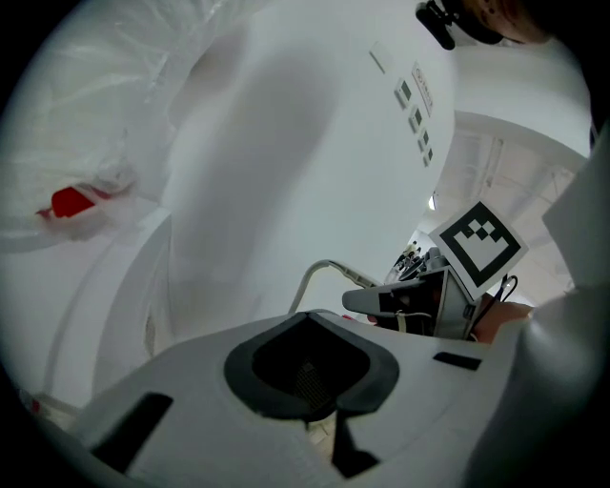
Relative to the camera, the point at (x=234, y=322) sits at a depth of 420 millimetres.
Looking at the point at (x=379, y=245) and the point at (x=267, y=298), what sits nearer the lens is the point at (x=267, y=298).
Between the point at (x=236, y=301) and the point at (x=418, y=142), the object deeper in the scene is the point at (x=418, y=142).
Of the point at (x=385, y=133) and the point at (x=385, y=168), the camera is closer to the point at (x=385, y=133).
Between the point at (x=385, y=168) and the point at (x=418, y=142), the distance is 306 millimetres.
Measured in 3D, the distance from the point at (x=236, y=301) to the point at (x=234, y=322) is 110 millimetres.
